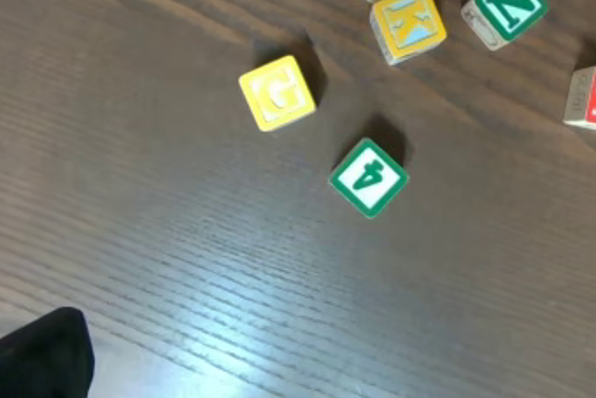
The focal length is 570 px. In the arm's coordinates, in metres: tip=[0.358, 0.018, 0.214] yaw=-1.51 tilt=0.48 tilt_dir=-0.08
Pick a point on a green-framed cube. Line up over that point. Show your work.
Green-framed cube: pixel (367, 177)
Going straight down, the gripper lands at: (335, 207)
Offset right in the image ≈ 0.015 m
Offset up in the image ≈ 0.018 m
Image right, in the arm's axes = (cos(yaw), sin(yaw)) = (cos(-1.51), sin(-1.51)) = (0.061, -0.998)
Image up, in the arm's axes = (-sin(yaw), cos(yaw)) = (0.998, 0.061)
Move = offset right · image right + offset up · image up = 0.015 · (0.061, -0.998) + 0.018 · (0.998, 0.061) = (0.019, -0.014) m
Target = tip + move = (0.358, 0.018) + (0.019, -0.014) = (0.377, 0.004) m
Distance to move = √(0.019² + (-0.014)²) = 0.024 m
Lined up to begin with (within 0.02 m)? 0.024 ≥ 0.02, so no
